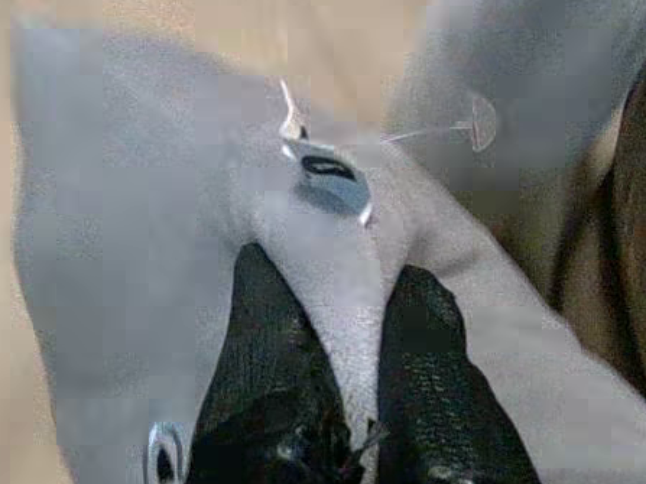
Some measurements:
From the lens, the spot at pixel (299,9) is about 897 millimetres away.
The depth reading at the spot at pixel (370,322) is 67 millimetres.
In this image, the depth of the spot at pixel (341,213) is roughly 78 millimetres.
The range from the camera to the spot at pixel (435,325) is 68 millimetres.
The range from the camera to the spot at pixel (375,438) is 62 millimetres.
